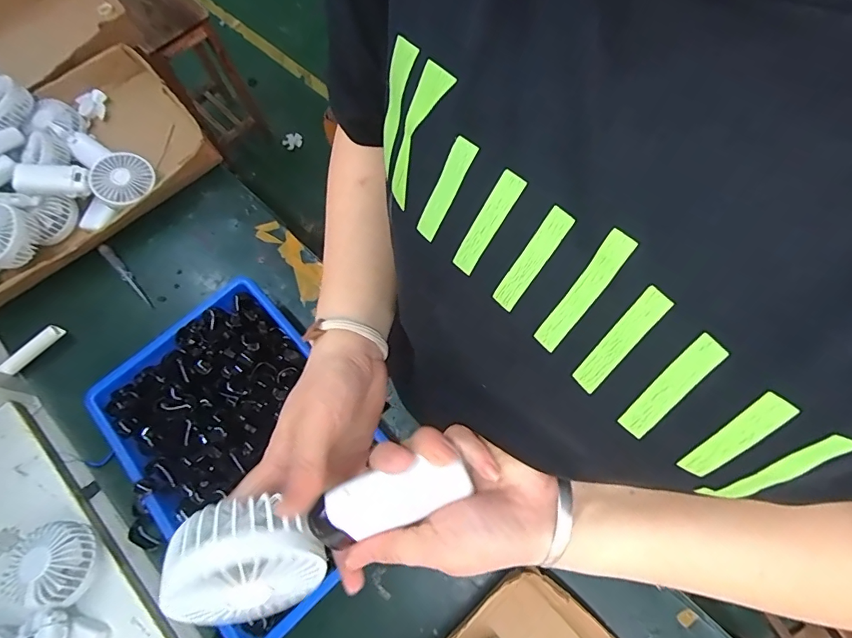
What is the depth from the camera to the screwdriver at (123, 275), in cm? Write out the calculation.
Edges: (100, 244), (153, 306)
True size across the view ≈ 12.2 cm
Size in pixels = √((153 − 100)² + (306 − 244)²) = 82 px
Focal length ≈ 460 px
Depth = focal length × true size / size in pixels = 460 × 12.2 / 82 = 68.4 cm
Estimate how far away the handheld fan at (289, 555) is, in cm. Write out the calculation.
Edges: (162, 563), (472, 494)
True size across the view ≈ 18.5 cm
Size in pixels = √((472 − 162)² + (563 − 494)²) = 318 px
Depth = focal length × true size / size in pixels = 460 × 18.5 / 318 = 26.8 cm
